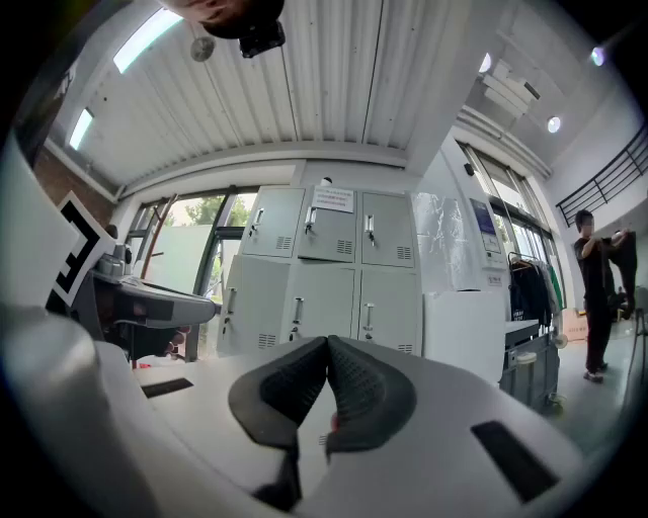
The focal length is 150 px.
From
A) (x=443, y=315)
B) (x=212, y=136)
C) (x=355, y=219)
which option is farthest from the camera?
(x=212, y=136)

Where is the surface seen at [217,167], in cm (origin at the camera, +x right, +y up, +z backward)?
(-149.7, 125.3, -160.9)

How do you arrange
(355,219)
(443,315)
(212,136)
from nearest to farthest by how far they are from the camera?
(443,315) < (355,219) < (212,136)

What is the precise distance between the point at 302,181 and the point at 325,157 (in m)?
0.424

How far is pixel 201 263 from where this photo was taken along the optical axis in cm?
144.1

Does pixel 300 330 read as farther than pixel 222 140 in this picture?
No

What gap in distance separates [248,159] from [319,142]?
2.892 feet

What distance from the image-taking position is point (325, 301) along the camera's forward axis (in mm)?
629

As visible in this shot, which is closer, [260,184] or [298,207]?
[298,207]

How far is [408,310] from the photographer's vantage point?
24.14 inches

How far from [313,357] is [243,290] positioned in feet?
2.012

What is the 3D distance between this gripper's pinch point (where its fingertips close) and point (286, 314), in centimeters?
56.3

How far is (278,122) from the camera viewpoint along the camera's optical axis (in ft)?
4.352

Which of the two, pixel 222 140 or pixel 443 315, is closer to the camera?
pixel 443 315

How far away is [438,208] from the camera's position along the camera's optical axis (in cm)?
88.9

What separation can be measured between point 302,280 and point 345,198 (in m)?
0.495

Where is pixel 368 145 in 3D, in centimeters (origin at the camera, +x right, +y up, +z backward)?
(46.7, 137.9, -155.2)

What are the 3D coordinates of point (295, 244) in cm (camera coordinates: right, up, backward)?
(-16.1, 7.8, -72.2)

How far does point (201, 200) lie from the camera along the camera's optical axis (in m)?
1.886

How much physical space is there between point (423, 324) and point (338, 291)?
1.347ft

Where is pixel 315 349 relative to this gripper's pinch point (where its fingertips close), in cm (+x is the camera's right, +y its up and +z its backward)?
(-0.2, -0.4, 1.6)

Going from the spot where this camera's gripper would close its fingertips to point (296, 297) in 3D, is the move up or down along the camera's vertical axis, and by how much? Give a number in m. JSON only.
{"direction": "down", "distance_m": 0.105}

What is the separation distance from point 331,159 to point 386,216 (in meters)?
1.309

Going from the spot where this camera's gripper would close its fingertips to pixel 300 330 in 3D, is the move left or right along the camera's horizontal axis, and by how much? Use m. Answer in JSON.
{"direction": "left", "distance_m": 0.109}

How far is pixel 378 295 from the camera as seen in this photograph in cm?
63.6

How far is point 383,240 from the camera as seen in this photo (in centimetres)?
72.8

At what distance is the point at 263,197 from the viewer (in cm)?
82.8
